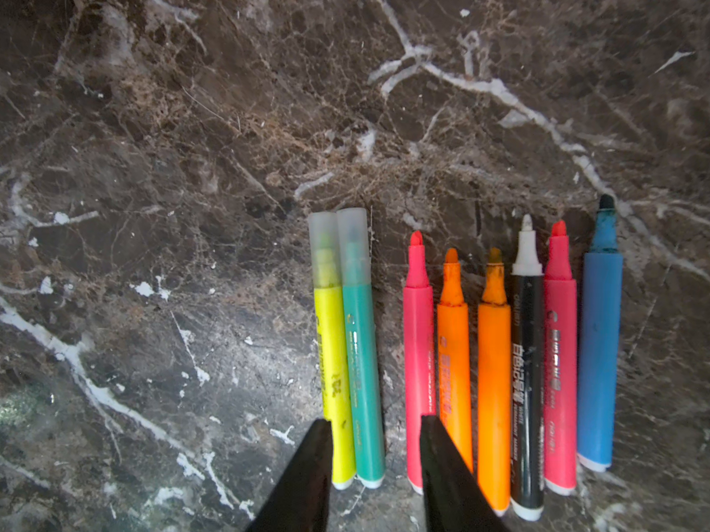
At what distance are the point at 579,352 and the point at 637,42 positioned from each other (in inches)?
5.63

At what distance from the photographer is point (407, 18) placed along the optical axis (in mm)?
150

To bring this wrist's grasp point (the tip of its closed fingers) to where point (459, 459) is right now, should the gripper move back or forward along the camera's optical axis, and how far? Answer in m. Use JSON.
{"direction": "back", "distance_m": 0.022}

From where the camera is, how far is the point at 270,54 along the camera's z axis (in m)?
0.161

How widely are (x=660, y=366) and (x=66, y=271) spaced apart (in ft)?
1.079

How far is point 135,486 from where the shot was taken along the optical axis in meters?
0.189

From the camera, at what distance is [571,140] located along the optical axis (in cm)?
14.1

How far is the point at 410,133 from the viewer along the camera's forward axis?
0.500 feet

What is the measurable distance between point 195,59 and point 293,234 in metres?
0.104

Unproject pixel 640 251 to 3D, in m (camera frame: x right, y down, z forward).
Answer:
(0.142, -0.007, 0.138)

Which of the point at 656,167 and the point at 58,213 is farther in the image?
the point at 58,213

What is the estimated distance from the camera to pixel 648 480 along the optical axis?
0.469 ft

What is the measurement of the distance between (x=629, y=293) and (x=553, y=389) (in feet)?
0.198

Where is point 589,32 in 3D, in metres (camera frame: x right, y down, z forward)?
(0.114, -0.106, 0.137)

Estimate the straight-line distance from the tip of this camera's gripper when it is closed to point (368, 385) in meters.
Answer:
0.054

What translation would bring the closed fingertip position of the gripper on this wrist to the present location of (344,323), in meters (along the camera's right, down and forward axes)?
(-0.012, -0.023, 0.055)

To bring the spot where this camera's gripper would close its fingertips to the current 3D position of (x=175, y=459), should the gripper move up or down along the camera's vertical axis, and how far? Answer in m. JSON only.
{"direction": "down", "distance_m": 0.056}

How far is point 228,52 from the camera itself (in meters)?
0.165

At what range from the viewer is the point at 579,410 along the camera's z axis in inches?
5.42

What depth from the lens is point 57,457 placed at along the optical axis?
7.71 inches

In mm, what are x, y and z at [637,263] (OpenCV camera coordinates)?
(141, -1, 139)

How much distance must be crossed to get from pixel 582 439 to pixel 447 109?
0.165 meters

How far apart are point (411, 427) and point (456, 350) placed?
0.044 m

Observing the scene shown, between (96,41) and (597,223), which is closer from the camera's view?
(597,223)

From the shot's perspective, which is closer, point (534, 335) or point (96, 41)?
point (534, 335)
